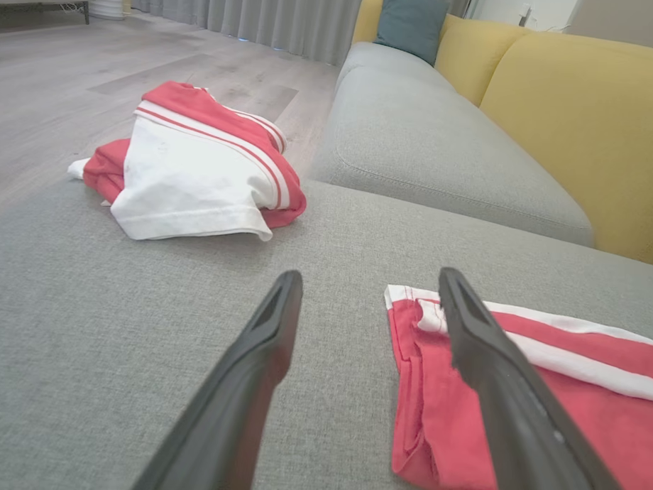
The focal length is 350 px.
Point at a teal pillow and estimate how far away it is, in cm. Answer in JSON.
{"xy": [414, 11], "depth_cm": 233.8}
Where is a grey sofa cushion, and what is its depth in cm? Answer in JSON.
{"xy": [79, 322], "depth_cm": 19.0}
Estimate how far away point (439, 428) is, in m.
0.168
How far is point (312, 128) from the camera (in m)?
1.684
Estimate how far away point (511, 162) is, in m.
0.767
